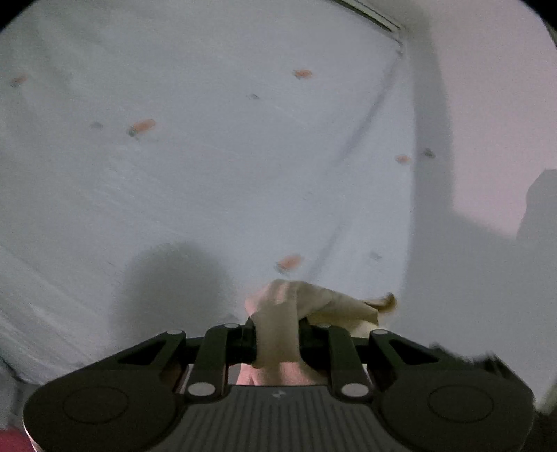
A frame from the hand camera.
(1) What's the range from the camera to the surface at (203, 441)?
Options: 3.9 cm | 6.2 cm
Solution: 3.9 cm
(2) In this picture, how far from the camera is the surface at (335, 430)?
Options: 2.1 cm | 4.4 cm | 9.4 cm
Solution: 4.4 cm
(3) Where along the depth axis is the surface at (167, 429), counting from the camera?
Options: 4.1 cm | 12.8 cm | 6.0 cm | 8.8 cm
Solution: 4.1 cm
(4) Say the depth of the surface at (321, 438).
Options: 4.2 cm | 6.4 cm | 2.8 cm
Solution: 4.2 cm
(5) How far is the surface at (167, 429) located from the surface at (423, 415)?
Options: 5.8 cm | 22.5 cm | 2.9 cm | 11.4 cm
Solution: 5.8 cm
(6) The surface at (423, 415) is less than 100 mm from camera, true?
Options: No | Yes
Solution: Yes
